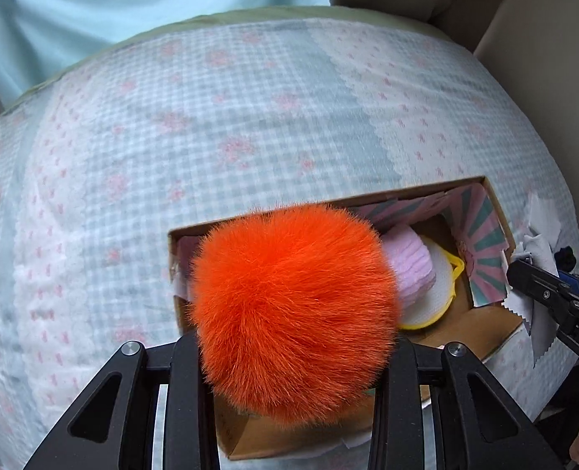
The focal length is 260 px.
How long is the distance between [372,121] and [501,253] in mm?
255

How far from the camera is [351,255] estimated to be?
0.069 m

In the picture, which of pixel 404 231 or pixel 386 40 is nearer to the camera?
pixel 404 231

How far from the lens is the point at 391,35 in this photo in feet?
1.433

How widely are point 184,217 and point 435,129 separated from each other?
0.401 meters

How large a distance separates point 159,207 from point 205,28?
0.409 m

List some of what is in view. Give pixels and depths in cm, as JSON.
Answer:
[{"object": "orange pom-pom", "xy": [295, 314], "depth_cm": 6.0}, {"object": "pink knitted roll", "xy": [414, 270], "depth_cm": 21.9}, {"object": "checked bedspread", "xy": [169, 130], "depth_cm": 30.8}]

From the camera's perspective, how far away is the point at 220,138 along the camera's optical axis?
0.310 m

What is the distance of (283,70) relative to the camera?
35.9 centimetres

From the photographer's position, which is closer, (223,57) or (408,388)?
(408,388)

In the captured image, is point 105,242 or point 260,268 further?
point 105,242

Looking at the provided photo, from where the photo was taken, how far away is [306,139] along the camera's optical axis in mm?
320

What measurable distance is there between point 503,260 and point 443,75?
43.8 cm

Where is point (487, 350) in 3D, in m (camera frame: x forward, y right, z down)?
(0.155, 0.167, 0.101)

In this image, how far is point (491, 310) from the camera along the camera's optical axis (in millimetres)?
223

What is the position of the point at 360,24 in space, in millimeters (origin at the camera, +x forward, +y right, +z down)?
(436, 165, -490)

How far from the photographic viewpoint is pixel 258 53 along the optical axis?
1.210 ft

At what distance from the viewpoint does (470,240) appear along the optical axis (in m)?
0.258
